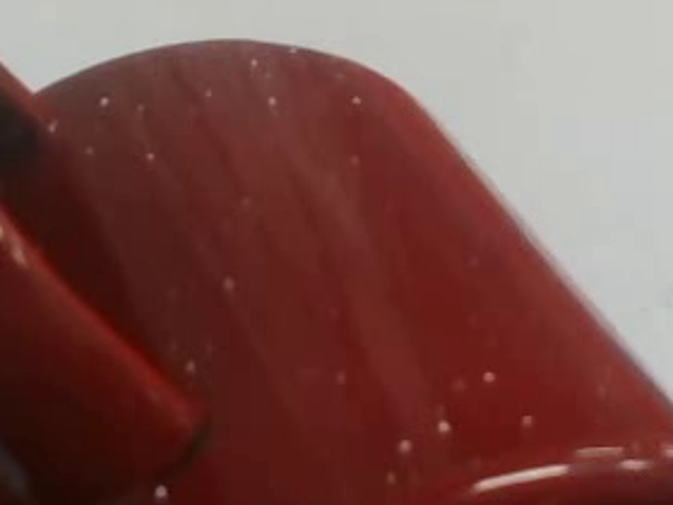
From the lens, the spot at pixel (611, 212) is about 41.8 cm away.
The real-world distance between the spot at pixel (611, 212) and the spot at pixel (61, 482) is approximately 32.3 cm.
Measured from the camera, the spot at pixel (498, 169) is 42.1 cm away.
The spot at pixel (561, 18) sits 47.2 cm from the camera.
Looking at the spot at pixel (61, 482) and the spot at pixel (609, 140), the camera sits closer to the spot at pixel (61, 482).
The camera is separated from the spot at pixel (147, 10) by 43.5 cm.
